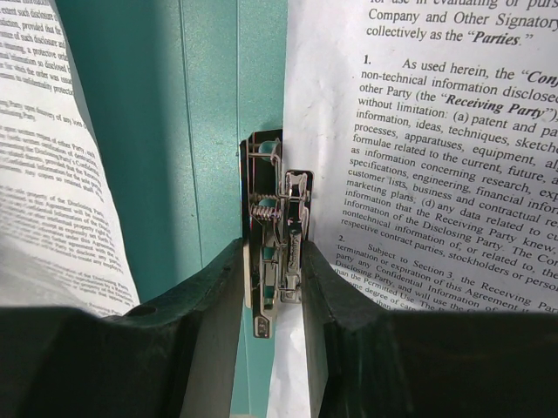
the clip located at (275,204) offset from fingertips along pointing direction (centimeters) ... 0.6
